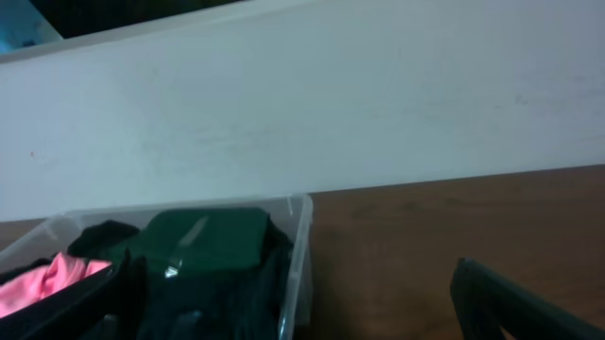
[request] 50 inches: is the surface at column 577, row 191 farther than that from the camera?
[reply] no
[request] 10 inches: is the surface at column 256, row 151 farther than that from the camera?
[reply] yes
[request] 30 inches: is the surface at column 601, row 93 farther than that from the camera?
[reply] no
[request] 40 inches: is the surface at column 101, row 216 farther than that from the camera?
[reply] no
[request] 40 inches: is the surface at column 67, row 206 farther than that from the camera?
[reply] no
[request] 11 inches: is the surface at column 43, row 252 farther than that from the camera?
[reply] yes
